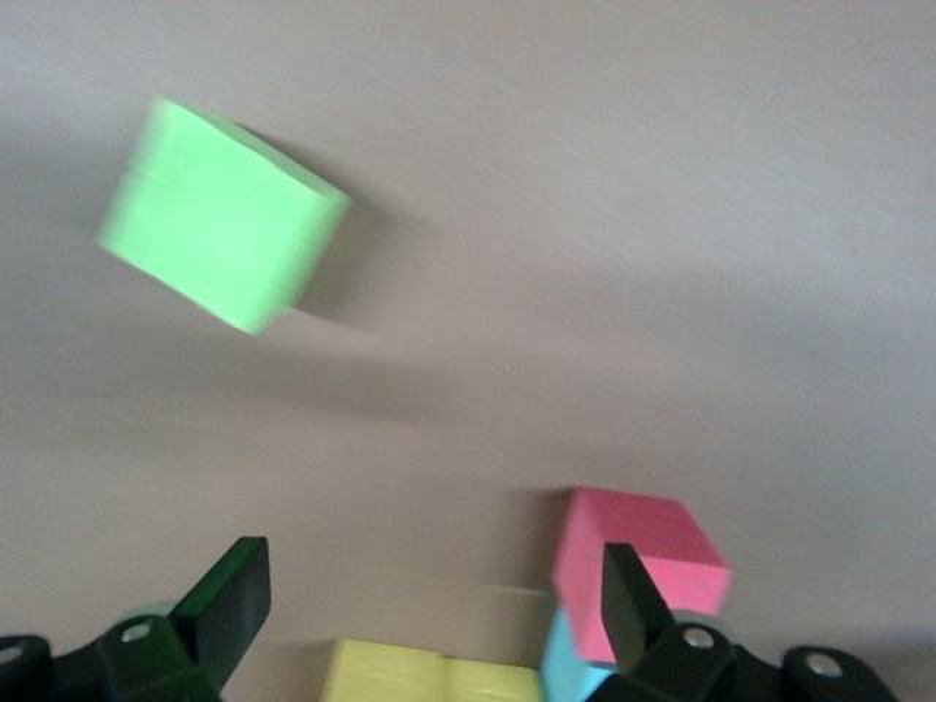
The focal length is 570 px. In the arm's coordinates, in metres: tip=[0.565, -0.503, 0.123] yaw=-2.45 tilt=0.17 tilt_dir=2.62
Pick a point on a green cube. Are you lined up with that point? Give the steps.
Green cube: at (221, 212)
Where the gripper would land: (437, 417)
Offset right in the picture ≈ -0.074 m
Offset up in the picture ≈ 0.102 m
Picture right, in the arm's axes = (cos(yaw), sin(yaw)) = (cos(-2.45), sin(-2.45)) = (-0.770, -0.638)
Picture up, in the arm's axes = (-sin(yaw), cos(yaw)) = (0.638, -0.770)
Move = offset right · picture right + offset up · picture up = -0.074 · (-0.770, -0.638) + 0.102 · (0.638, -0.770) = (0.122, -0.031) m
New position = tip + move = (0.565, -0.503) + (0.122, -0.031) = (0.687, -0.534) m
Distance to move = √(0.122² + (-0.031)²) = 0.126 m
Lined up (within 0.02 m)? 0.126 ≥ 0.02, so no
